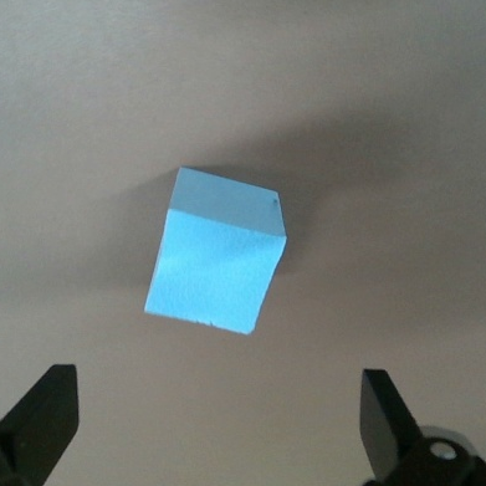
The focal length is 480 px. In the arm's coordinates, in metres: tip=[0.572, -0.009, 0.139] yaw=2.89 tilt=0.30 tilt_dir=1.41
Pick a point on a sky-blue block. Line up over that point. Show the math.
Sky-blue block: pixel (223, 245)
Where the gripper would land: (223, 278)
Error right in the picture ≈ 0.000 m
Error up in the picture ≈ 0.019 m
Picture right, in the arm's axes = (cos(yaw), sin(yaw)) = (cos(2.89), sin(2.89)) = (-0.969, 0.249)
Picture up, in the arm's axes = (-sin(yaw), cos(yaw)) = (-0.249, -0.969)
Move = error right × picture right + error up × picture up = 0.000 × (-0.969, 0.249) + 0.019 × (-0.249, -0.969) = (-0.005, -0.018) m
New position = tip + move = (0.572, -0.009) + (-0.005, -0.018) = (0.567, -0.027) m
Length of the move = √((-0.005)² + (-0.018)²) = 0.019 m
Lined up already (within 0.02 m)? 0.019 < 0.02, so yes
